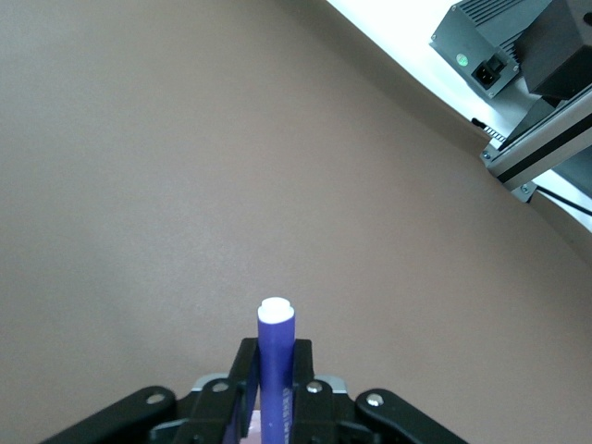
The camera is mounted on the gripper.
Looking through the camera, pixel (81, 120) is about 33.0 cm away.
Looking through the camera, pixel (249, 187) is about 34.3 cm away.
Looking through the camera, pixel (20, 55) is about 34.1 cm away.
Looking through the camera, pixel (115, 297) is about 28.2 cm away.
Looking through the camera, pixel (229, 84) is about 38.2 cm away.
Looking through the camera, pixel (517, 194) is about 41.0 cm away.
